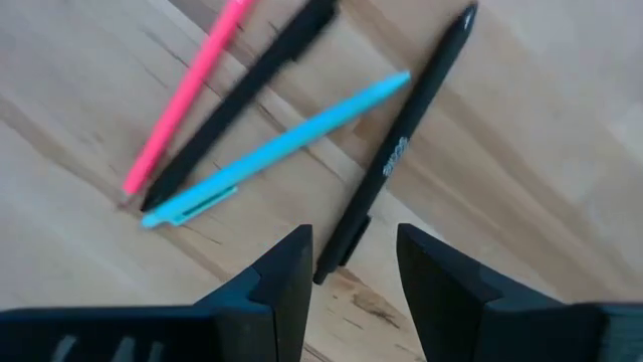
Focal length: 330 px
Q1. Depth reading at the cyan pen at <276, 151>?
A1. around 15.7 cm

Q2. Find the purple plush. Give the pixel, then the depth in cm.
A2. I can't tell, because I don't see any purple plush.

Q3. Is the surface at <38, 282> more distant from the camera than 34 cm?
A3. no

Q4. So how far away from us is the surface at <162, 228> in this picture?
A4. around 17.0 cm

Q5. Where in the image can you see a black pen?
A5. <394, 154>

